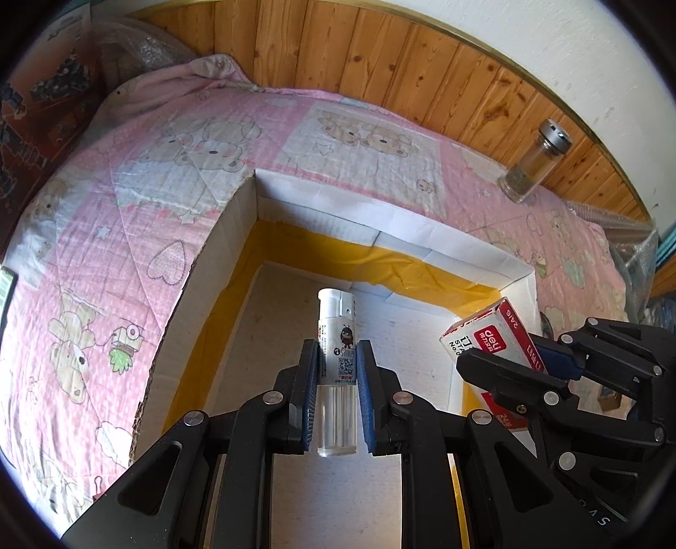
[request] I need to know which is nearer the camera, the jar at pixel (534, 162) or the spot at pixel (336, 372).
[reply] That's the spot at pixel (336, 372).
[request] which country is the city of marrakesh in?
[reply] morocco
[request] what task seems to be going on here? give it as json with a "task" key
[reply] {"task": "moving small items into or out of an open box with grippers"}
[request] what is distance between the spot at pixel (336, 372) and the pink quilt at pixel (126, 210)
[reply] Around 327 mm, point to point.
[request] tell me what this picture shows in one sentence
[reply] black gripper jaws hold a small white and clear tube over an open white cardboard box on a pink quilt, while another black gripper at the right holds a small red and white deli package.
[request] Find the depth of the surface at (419, 309).
[reply] It's about 262 mm away.
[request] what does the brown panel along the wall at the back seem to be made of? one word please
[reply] wood
[request] Work out which of the pink quilt at pixel (126, 210) and the box at pixel (439, 243) is closer to the camera.
[reply] The box is closer.
